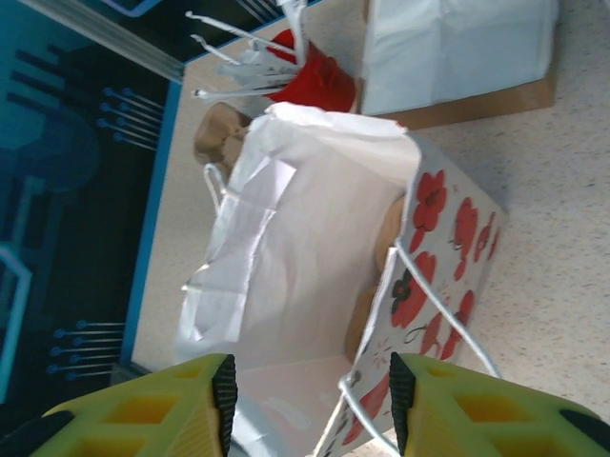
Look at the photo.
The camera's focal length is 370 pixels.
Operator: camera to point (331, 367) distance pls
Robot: I'd estimate 400 mm.
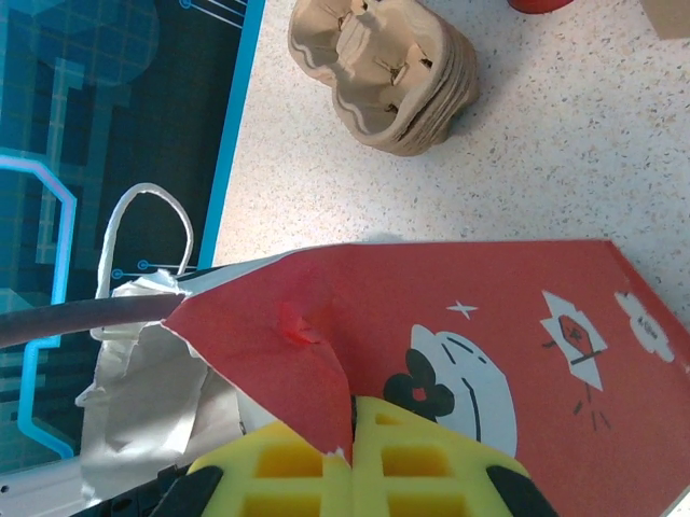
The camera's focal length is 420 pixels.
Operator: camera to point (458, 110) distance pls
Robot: I'd estimate 375 mm.
